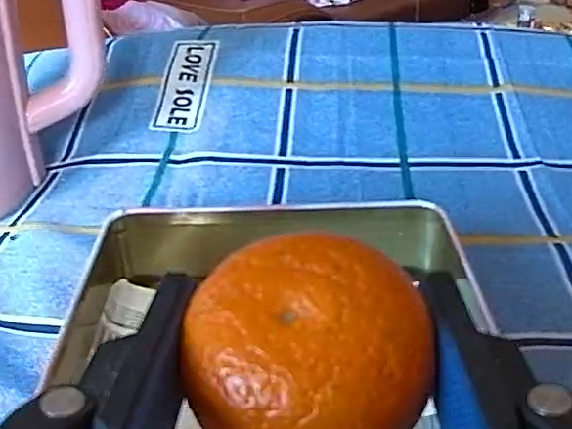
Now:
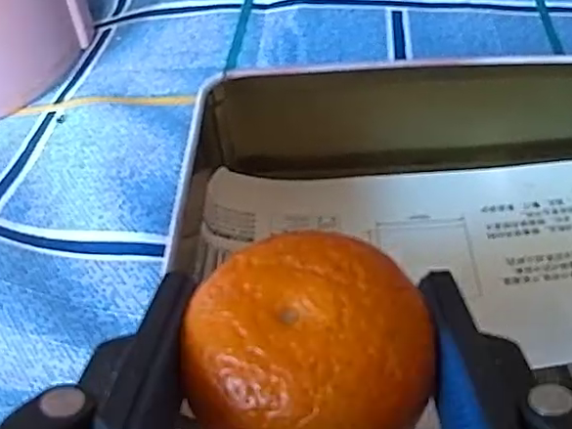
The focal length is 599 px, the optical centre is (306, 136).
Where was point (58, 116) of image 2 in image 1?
[11, 235]
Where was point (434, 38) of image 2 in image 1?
[307, 189]
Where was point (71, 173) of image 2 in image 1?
[17, 276]
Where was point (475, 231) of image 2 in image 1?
hidden
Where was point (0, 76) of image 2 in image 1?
out of view
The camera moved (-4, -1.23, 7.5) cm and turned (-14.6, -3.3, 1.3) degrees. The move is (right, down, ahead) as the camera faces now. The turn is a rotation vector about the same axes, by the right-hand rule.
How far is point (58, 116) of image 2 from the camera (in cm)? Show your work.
Same point in image 1: (11, 235)
Lens distortion: too large to triangulate
Estimated depth ≈ 24.9 cm
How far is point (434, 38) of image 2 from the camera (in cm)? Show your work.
Same point in image 1: (307, 189)
Lens distortion: small
Without the rotation = (307, 189) rotated by (14.6, 3.3, -1.3) degrees = (341, 35)
Shift in x = 341 - 434 = -93 px
Pixels from centre = 341 - 306 = 35 px
Depth = (focal length * move right - pixels from centre * move ahead) / shift = (599 * (-4) - 35 * 7.5) / (-93) = (-2396 - 262.5) / (-93) = -2658.5 / (-93) = 28.6 cm
